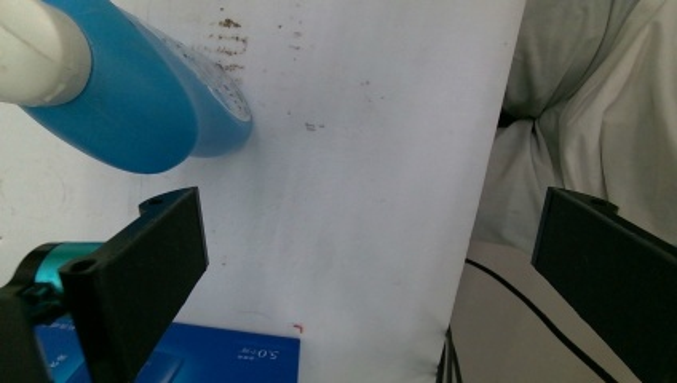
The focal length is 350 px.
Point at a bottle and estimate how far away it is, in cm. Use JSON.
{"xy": [125, 93], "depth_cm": 12.3}
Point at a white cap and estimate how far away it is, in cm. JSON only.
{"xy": [45, 55], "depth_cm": 9.8}
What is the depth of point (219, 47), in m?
0.278
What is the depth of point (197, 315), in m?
0.320
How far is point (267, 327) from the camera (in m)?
0.328
